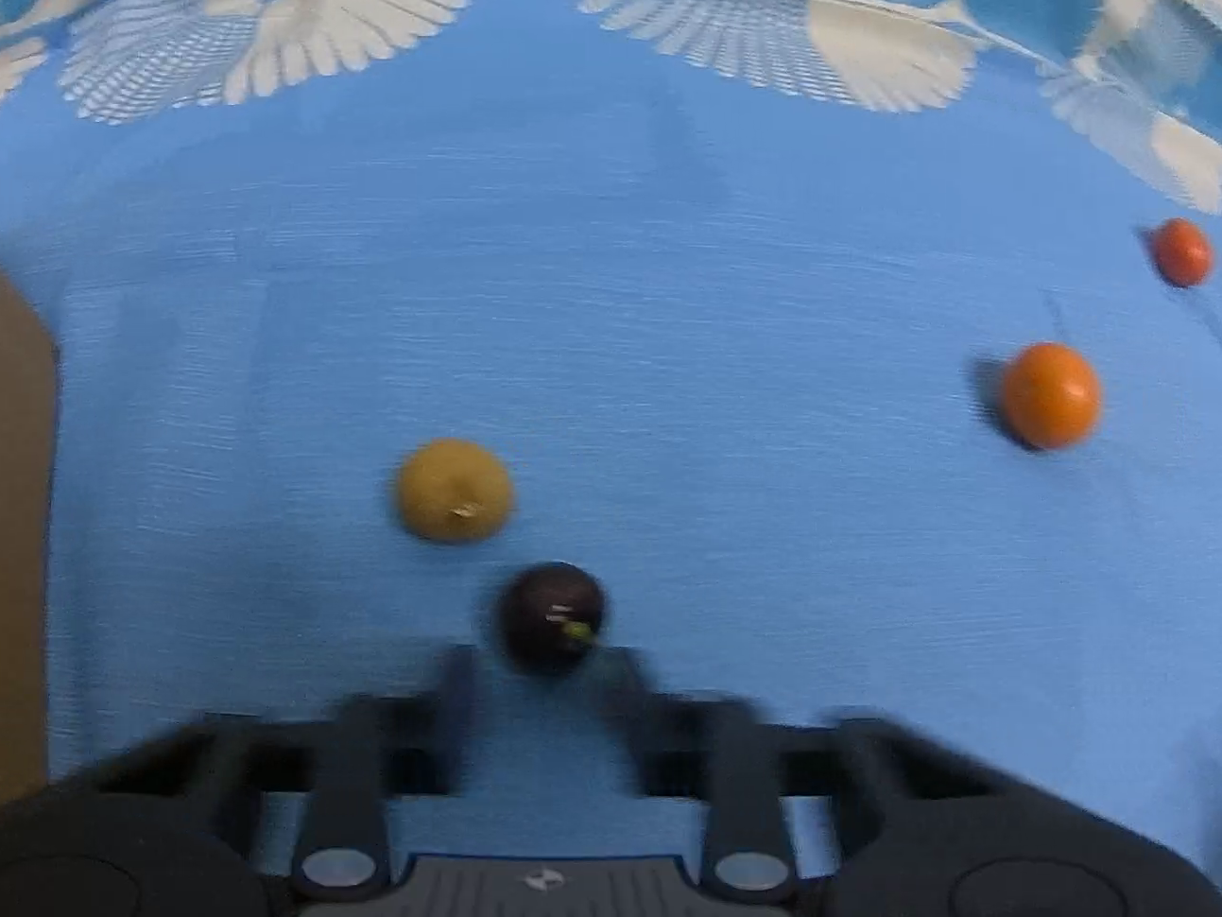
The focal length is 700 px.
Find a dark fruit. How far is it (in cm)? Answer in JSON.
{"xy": [555, 602], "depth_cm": 15.7}
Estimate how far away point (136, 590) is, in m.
0.166
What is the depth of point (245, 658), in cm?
16.1
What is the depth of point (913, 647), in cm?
17.0
